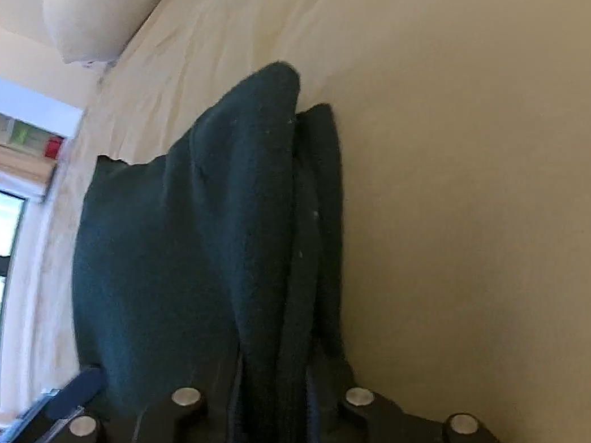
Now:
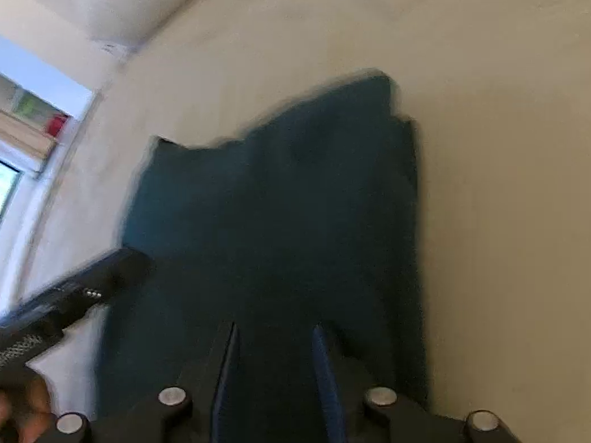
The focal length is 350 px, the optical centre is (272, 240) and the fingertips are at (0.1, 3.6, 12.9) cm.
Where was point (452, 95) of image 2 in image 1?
[377, 64]
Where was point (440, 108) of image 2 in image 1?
[364, 81]
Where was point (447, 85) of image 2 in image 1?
[371, 53]
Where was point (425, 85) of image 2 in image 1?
[349, 57]
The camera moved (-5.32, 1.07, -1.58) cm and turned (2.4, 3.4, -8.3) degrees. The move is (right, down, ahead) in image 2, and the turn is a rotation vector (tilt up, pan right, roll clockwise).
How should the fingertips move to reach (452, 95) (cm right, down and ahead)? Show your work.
In image 1: (377, 64)
Lens distortion: too large to triangulate
Depth: about 18.8 cm
Right of the camera: about 11.5 cm
Down from the camera: about -9.2 cm
From the fingertips = (right, down, depth) - fingertips = (11.5, -9.2, 18.8) - (0.1, 3.6, 12.9) = (11.4, -12.8, 5.9) cm
Would the fingertips close on that exact spot? no
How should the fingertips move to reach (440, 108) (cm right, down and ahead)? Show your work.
In image 1: (364, 81)
Lens distortion: too large to triangulate
Depth: about 19.1 cm
Right of the camera: about 10.7 cm
Down from the camera: about -8.4 cm
From the fingertips = (right, down, depth) - fingertips = (10.7, -8.4, 19.1) - (0.1, 3.6, 12.9) = (10.6, -12.0, 6.2) cm
Would the fingertips close on that exact spot? no
